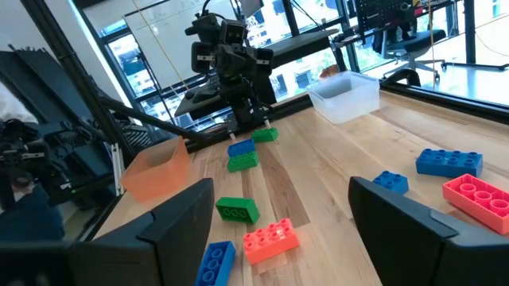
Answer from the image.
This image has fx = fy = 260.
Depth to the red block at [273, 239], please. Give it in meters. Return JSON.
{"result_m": 0.311}

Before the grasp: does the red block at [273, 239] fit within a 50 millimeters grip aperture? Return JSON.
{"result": true}

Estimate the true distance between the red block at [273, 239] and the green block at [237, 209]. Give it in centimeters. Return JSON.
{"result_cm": 8.8}

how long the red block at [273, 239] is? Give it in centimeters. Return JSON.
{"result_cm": 6.4}

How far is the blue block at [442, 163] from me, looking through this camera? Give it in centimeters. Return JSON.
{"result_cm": 32.4}

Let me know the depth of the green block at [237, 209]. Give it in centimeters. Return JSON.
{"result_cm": 38.2}

